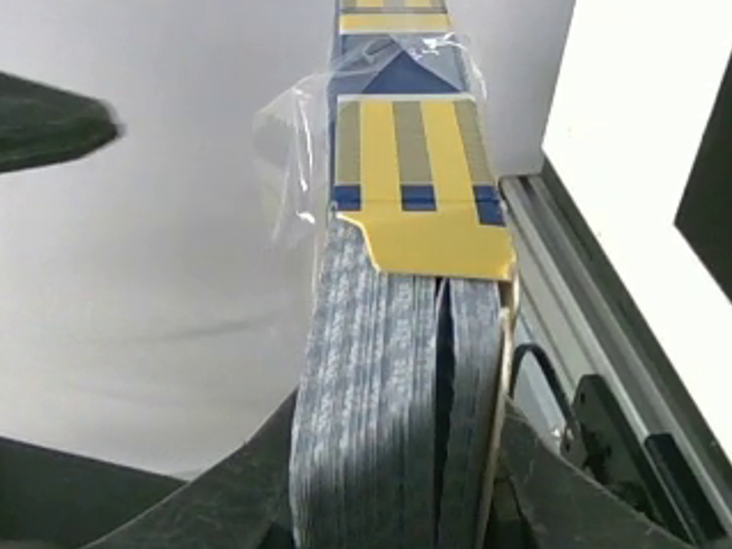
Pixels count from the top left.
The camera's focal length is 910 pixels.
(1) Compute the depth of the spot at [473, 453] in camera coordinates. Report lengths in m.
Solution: 0.087
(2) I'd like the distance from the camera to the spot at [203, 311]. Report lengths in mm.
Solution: 679
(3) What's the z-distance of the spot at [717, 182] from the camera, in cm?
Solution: 38.9
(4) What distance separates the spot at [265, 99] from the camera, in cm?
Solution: 59.3
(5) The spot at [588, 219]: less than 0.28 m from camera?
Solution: No.
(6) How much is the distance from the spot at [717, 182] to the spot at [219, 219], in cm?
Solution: 35.8
